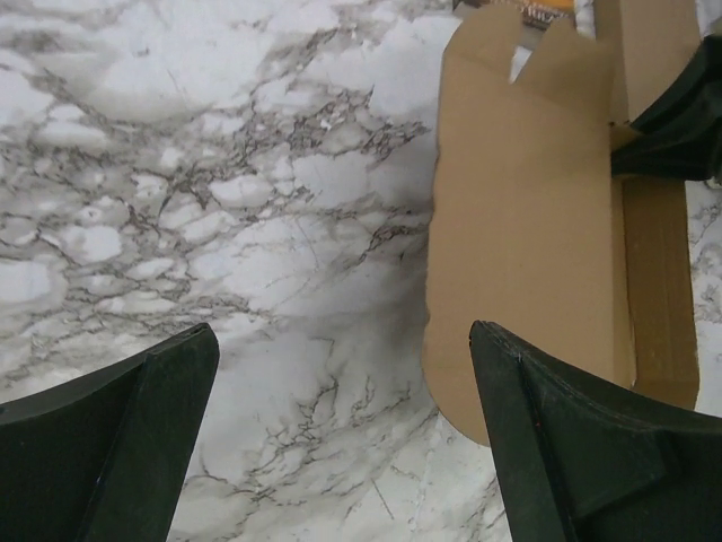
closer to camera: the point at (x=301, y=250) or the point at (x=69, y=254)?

The point at (x=69, y=254)

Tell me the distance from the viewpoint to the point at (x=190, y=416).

About 12.4 centimeters

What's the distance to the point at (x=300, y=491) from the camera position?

About 27.7 centimeters

